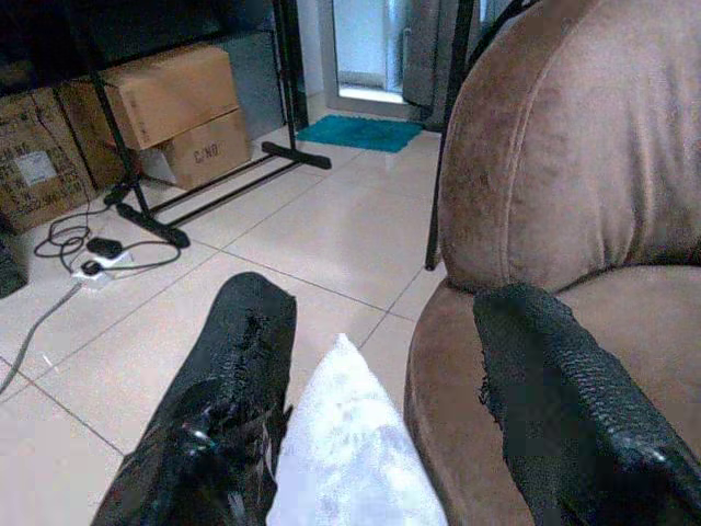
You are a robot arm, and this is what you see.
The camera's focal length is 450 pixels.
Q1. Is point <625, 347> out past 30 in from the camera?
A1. no

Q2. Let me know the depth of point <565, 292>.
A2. 0.503 m

